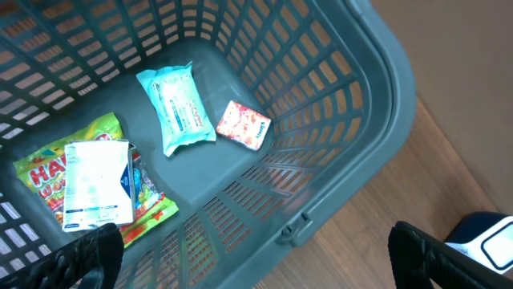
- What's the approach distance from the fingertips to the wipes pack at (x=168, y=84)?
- 0.308 m
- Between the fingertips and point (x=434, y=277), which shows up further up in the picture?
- the fingertips
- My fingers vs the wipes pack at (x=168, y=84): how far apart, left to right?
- 0.129 m to the left
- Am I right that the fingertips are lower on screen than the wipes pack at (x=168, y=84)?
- yes
